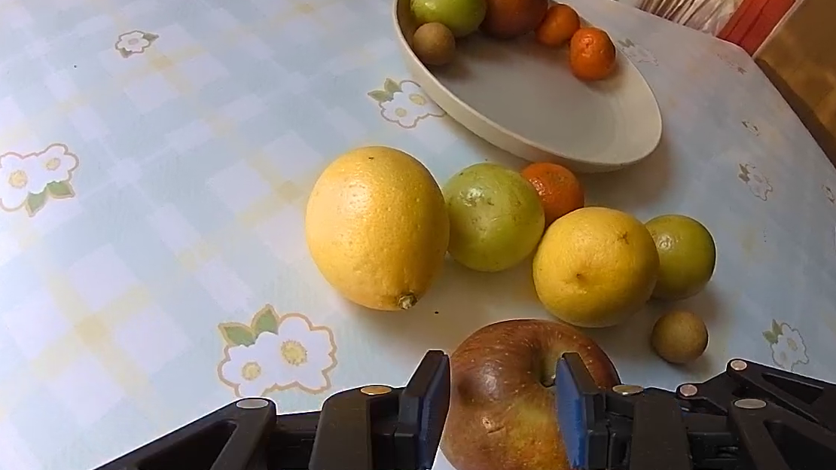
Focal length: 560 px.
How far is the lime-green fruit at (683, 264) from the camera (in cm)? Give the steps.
True size ~ 4.4 cm
Edges: (677, 214), (687, 297)
Size in the image = sqrt((687 - 677)**2 + (297 - 214)**2) = 84 px
Depth = focal length * true size / size in the image = 560 * 4.4 / 84 = 29.3 cm
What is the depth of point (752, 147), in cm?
50.1
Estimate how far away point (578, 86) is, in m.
0.40
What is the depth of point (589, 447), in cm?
10.6
